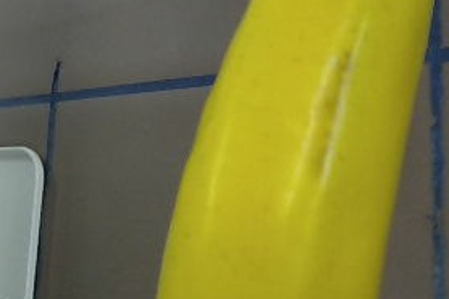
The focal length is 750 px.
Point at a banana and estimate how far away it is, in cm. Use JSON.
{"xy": [283, 210], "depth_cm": 13.0}
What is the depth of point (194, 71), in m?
0.648
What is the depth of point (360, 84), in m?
0.142
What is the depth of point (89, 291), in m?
0.679
